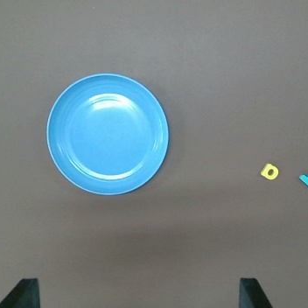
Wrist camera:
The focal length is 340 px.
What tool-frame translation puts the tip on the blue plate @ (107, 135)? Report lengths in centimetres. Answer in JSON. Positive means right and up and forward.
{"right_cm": -8.1, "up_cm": 6.4, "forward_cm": 41.2}
